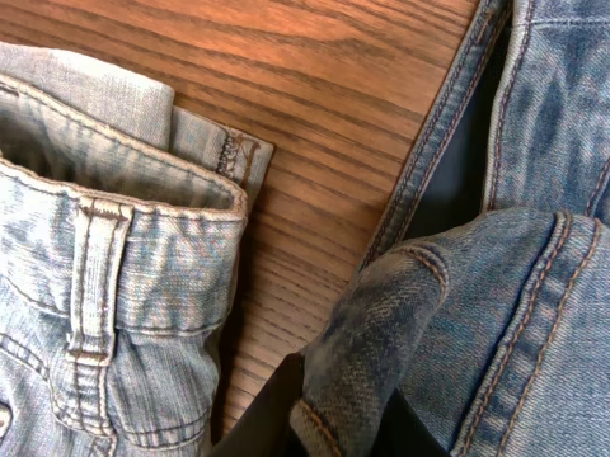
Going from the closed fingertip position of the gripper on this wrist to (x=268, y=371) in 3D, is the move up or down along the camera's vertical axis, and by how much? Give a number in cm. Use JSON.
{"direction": "down", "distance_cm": 2.3}

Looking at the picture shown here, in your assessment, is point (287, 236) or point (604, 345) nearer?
point (604, 345)

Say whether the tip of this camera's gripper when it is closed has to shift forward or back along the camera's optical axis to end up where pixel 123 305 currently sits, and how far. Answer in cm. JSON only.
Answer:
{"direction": "forward", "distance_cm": 2.4}

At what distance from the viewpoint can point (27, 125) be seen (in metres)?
0.155

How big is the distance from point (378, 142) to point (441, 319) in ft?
0.214

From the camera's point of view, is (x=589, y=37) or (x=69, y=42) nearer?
(x=589, y=37)

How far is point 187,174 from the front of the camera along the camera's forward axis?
14.1 centimetres

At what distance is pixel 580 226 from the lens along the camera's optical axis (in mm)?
119

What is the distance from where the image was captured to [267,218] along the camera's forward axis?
0.160 m

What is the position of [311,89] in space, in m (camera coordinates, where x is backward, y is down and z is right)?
(-0.151, -0.051, 0.003)

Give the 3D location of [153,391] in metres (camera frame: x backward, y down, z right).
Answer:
(-0.137, 0.053, -0.049)

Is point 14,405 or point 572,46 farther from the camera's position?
point 14,405

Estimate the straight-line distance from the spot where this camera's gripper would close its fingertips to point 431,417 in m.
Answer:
0.051

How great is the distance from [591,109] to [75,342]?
0.170 metres

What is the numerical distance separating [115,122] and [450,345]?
0.134 m

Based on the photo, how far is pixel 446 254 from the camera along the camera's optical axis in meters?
0.110

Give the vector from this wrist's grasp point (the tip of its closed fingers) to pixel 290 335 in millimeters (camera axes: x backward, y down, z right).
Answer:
(-67, 8, -12)

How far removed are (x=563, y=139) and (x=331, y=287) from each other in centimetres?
9.3

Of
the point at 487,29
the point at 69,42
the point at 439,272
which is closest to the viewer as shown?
the point at 439,272

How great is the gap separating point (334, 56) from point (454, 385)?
11.8 centimetres

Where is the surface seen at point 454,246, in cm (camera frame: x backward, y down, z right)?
(-11.5, 0.5, 4.2)

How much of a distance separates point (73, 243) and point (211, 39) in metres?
0.092

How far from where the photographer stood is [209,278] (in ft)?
0.401

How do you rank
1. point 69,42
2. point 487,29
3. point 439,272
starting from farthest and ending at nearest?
point 69,42, point 487,29, point 439,272

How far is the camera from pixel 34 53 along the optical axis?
15.7 cm

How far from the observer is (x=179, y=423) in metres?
0.140

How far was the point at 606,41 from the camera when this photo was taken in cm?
11.7
